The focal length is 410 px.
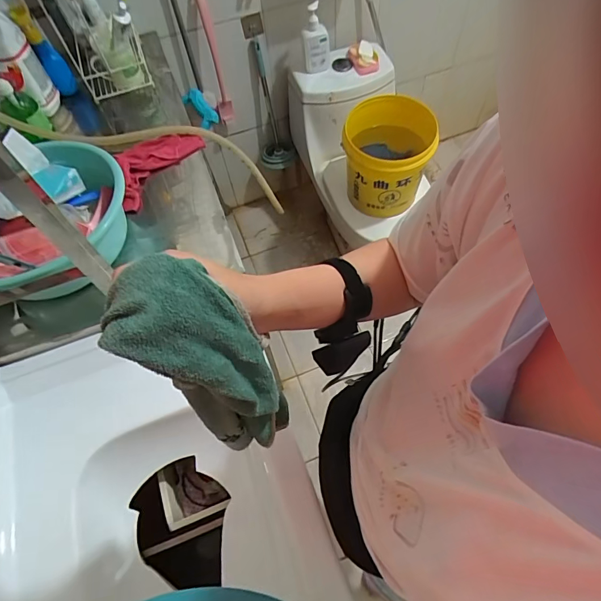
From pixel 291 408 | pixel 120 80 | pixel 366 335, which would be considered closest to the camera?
pixel 366 335

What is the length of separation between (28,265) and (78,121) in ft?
2.119

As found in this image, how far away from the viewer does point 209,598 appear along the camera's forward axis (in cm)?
47.7

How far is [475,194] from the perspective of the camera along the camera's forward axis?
288 mm

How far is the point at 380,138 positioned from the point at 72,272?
0.971 metres

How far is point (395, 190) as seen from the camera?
121.3 centimetres

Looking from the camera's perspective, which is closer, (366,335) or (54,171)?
(366,335)

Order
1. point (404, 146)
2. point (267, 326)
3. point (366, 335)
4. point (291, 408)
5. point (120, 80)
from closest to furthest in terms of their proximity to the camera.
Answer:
point (267, 326) → point (366, 335) → point (120, 80) → point (404, 146) → point (291, 408)

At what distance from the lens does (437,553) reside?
287 millimetres

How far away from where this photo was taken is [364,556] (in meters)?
0.474

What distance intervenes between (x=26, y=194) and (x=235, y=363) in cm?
41.0

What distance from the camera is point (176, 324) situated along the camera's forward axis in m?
0.246

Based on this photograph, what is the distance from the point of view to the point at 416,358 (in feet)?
1.156

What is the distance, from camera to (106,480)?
2.424 ft

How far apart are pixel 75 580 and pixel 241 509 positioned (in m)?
0.289

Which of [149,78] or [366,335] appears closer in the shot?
[366,335]

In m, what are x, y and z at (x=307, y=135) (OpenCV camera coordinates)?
(0.027, -0.571, 1.429)

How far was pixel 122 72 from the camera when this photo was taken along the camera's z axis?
1039 mm

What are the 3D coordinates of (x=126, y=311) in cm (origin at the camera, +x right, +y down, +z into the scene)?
(-9.9, 0.6, 23.6)

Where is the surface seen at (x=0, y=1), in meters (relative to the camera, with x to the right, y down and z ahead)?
(-0.656, -0.654, 0.916)

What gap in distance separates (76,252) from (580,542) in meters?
0.666

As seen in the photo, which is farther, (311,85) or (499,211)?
(311,85)
